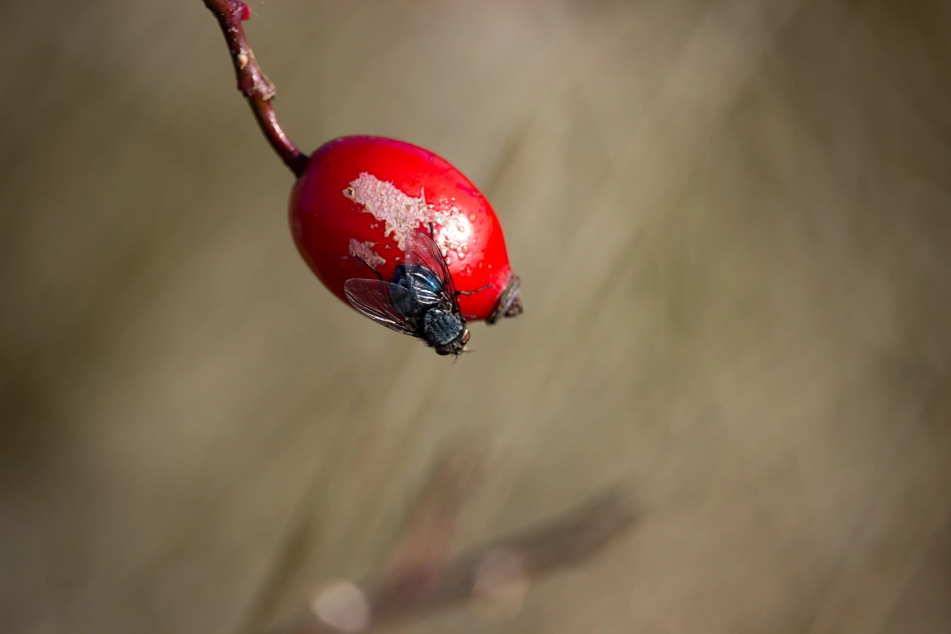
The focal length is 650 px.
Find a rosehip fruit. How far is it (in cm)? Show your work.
Position in the image: (393, 206)
Endpoints: (298, 180), (518, 279)
Size in the image = sqrt((518 - 298)^2 + (279 - 180)^2) = 241 px
Physical size ≈ 1.8 cm
Depth = focal length * physical size / size in the image = 650 * 1.8 / 241 = 4.9 cm
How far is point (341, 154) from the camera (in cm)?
4.9
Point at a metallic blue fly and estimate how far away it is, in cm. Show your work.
Position in the image: (416, 298)
Endpoints: (364, 263), (467, 333)
Size in the image = sqrt((467 - 364)^2 + (333 - 263)^2) = 125 px
Physical size ≈ 1.0 cm
Depth = focal length * physical size / size in the image = 650 * 1.0 / 125 = 5.2 cm
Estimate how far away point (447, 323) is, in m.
0.06
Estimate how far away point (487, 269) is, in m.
0.05
